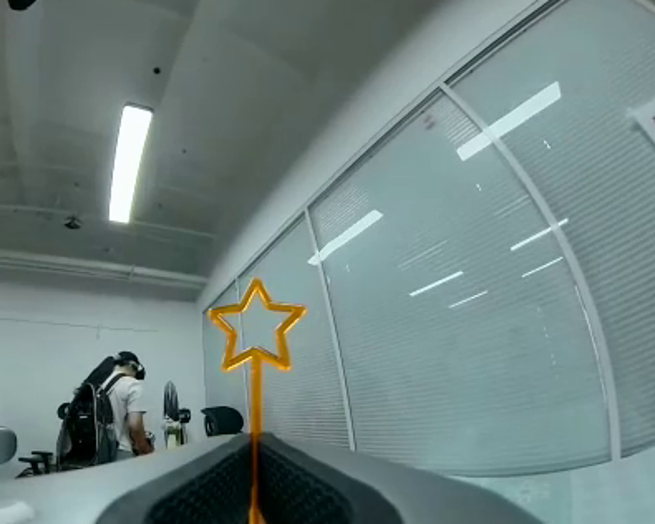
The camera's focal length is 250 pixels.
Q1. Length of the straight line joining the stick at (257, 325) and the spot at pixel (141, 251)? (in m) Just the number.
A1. 2.32

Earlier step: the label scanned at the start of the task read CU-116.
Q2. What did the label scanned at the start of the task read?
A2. The label read CU-116.

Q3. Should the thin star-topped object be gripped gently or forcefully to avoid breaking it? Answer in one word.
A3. Gently

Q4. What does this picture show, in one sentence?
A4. It shows an orange star-shaped wand held up in front of the camera in a white room with large glass panels, with someone wearing a backpack in the background.

